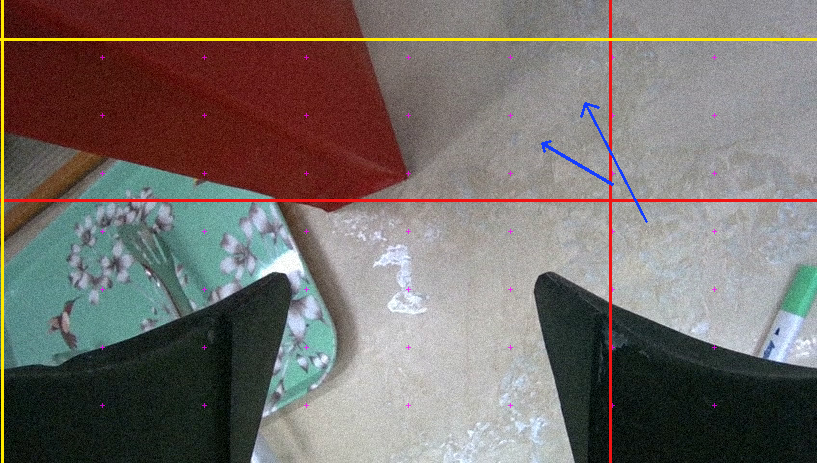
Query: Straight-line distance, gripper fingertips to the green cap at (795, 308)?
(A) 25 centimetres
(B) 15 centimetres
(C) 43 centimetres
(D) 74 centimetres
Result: (A)
